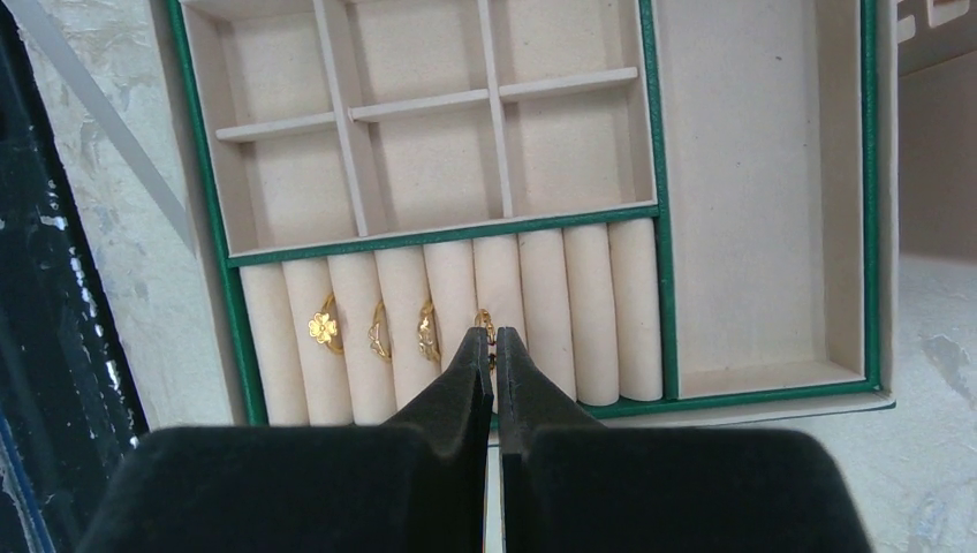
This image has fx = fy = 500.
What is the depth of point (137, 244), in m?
0.227
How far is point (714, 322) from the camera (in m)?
0.181
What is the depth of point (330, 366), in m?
0.174
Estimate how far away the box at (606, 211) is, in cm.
15.9
